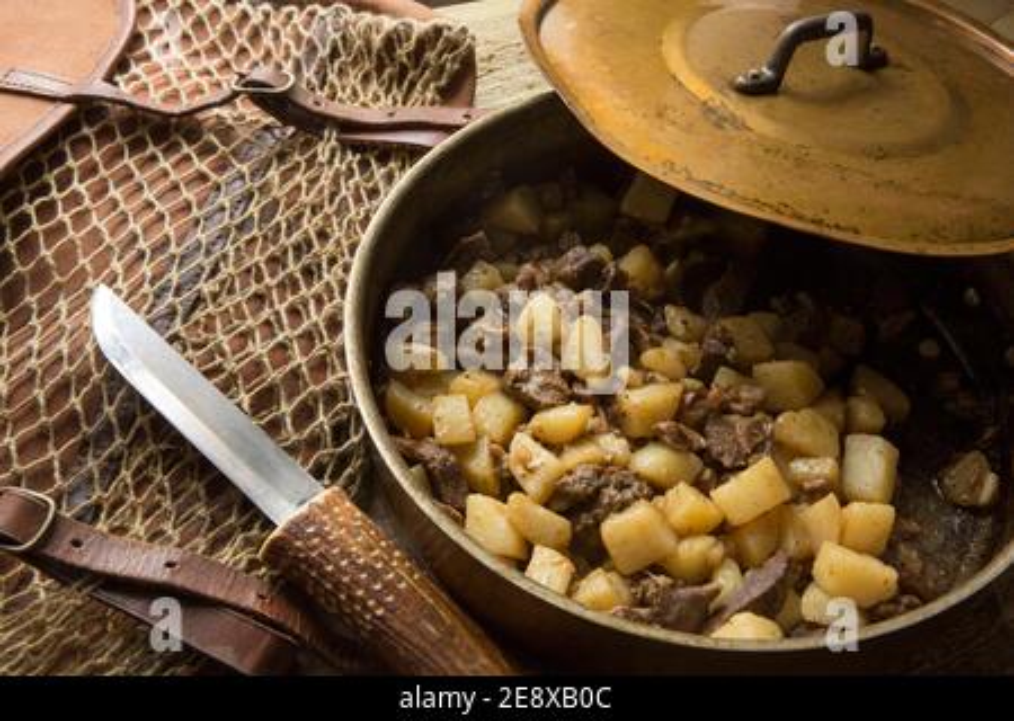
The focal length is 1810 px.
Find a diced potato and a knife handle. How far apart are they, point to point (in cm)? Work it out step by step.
Diced potato: pixel (855, 575), depth ≈ 68.3 cm
Knife handle: pixel (379, 591), depth ≈ 65.7 cm
Difference across the image ≈ 17.7 cm
Depth difference = 68.3 − 65.7 = 2.6 cm
Total distance = √(difference across the image² + depth difference²) = √(17.7² + 2.6²) = 17.9 cm
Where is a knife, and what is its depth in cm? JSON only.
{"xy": [300, 512], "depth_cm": 66.8}
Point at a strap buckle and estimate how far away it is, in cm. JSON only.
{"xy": [264, 82], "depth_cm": 79.7}
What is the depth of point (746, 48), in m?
0.72
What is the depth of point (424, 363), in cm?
73.7
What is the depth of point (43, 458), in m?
0.71
